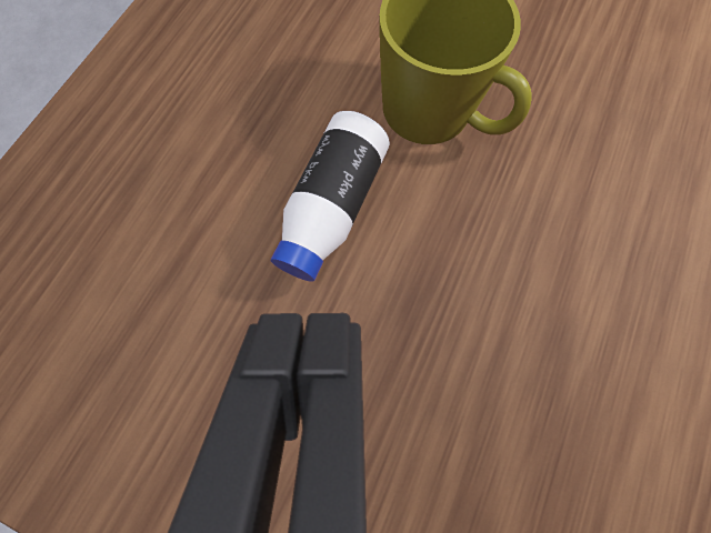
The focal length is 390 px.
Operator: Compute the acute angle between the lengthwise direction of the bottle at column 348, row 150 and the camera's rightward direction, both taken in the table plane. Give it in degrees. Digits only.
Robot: 67
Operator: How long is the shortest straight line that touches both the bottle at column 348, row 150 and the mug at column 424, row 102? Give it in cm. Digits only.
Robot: 2.2
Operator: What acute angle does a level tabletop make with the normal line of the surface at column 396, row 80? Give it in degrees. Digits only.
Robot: 5
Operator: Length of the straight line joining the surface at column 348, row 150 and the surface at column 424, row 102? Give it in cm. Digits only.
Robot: 5.7
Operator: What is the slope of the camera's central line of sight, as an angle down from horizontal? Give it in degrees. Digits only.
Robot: 73
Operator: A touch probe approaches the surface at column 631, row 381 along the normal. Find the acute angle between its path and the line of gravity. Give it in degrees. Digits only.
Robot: 0
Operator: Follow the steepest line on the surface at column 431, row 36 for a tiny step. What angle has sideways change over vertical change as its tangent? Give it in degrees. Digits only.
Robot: 6
